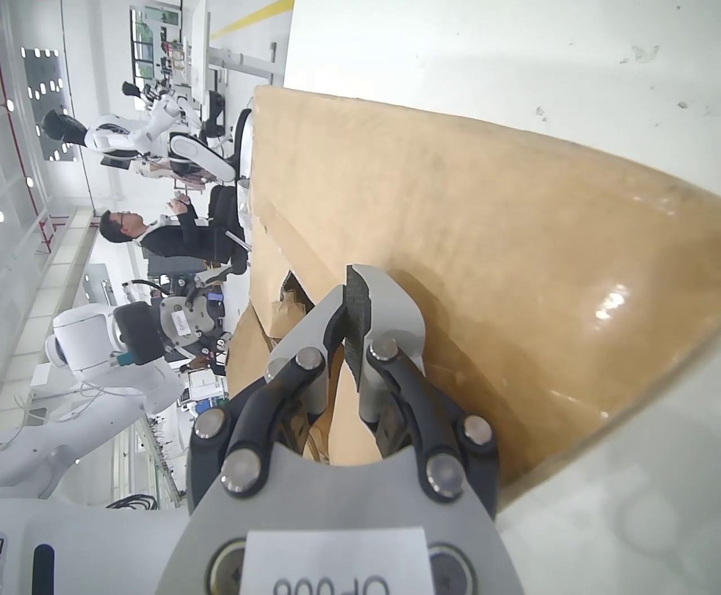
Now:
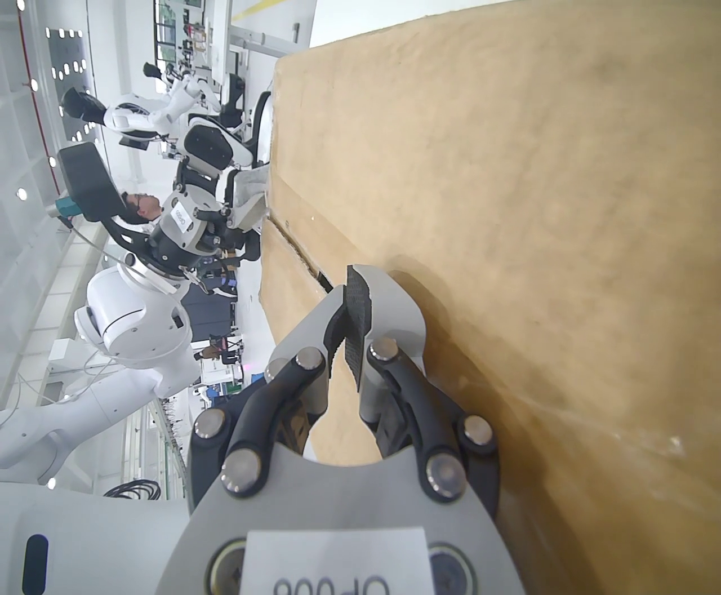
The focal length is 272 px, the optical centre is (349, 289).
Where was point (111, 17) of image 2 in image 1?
[87, 36]
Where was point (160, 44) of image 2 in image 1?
[137, 61]
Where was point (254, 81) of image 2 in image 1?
[234, 98]
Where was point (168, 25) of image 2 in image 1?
[145, 42]
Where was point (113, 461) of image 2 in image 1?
[102, 488]
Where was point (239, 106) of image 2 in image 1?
[219, 122]
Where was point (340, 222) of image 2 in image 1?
[308, 241]
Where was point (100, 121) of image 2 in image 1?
[81, 142]
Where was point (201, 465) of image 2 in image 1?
on the gripper
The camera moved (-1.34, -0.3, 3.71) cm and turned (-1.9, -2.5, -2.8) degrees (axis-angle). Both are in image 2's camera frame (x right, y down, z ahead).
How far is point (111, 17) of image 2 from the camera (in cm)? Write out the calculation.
Match in image 1: (87, 36)
Lens distortion: too large to triangulate
Depth by eye ≈ 408.5 cm
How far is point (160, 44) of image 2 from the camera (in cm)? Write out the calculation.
Match in image 1: (137, 61)
Lens distortion: too large to triangulate
Depth by eye ≈ 437.3 cm
